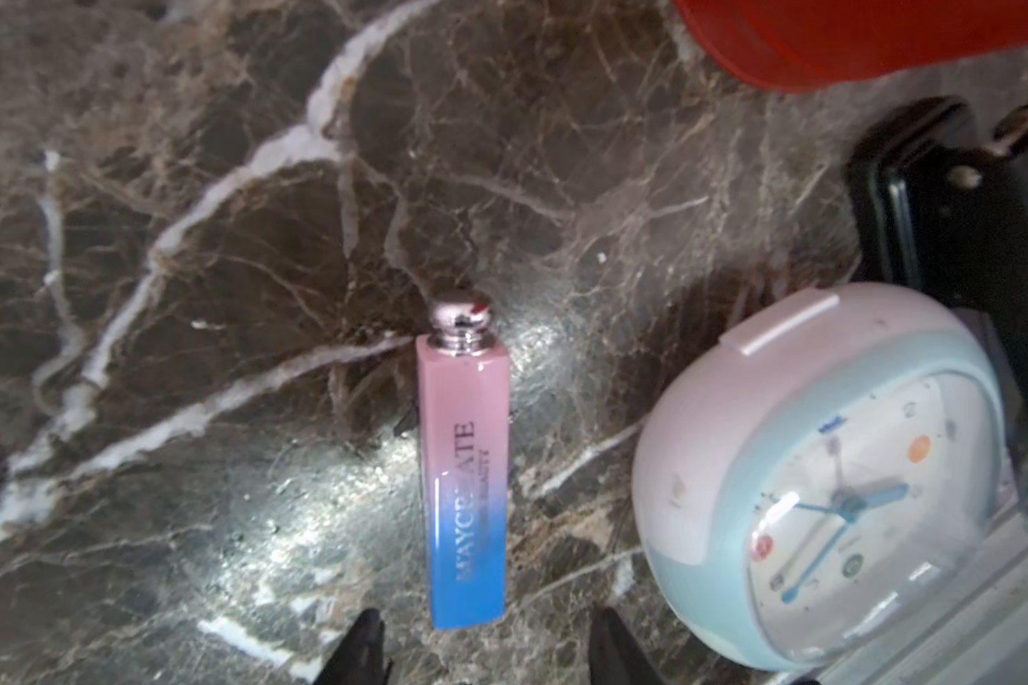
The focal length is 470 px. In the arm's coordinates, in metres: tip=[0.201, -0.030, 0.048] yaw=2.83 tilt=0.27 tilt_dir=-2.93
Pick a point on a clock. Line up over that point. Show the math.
Clock: at (822, 474)
Going straight down, the gripper lands at: (469, 523)
Offset right in the picture ≈ 0.095 m
Offset up in the picture ≈ 0.004 m
Picture right, in the arm's axes = (cos(yaw), sin(yaw)) = (cos(2.83), sin(2.83)) = (-0.952, 0.307)
Picture up, in the arm's axes = (-sin(yaw), cos(yaw)) = (-0.307, -0.952)
Move = offset right × picture right + offset up × picture up = 0.095 × (-0.952, 0.307) + 0.004 × (-0.307, -0.952) = (-0.092, 0.025) m
New position = tip + move = (0.201, -0.030) + (-0.092, 0.025) = (0.109, -0.005) m
Distance to move = √((-0.092)² + 0.025²) = 0.095 m
Lined up to begin with (within 0.02 m)? 0.095 ≥ 0.02, so no
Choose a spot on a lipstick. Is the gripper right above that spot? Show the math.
Lipstick: at (462, 482)
Going straight down, the gripper lands at: (469, 523)
Offset right in the picture ≈ -0.001 m
Offset up in the picture ≈ 0.011 m
Picture right, in the arm's axes = (cos(yaw), sin(yaw)) = (cos(2.83), sin(2.83)) = (-0.952, 0.307)
Picture up, in the arm's axes = (-sin(yaw), cos(yaw)) = (-0.307, -0.952)
Move = offset right × picture right + offset up × picture up = -0.001 × (-0.952, 0.307) + 0.011 × (-0.307, -0.952) = (-0.002, -0.011) m
New position = tip + move = (0.201, -0.030) + (-0.002, -0.011) = (0.199, -0.041) m
Distance to move = √((-0.002)² + (-0.011)²) = 0.011 m
Lined up (within 0.02 m)? 0.011 < 0.02, so yes
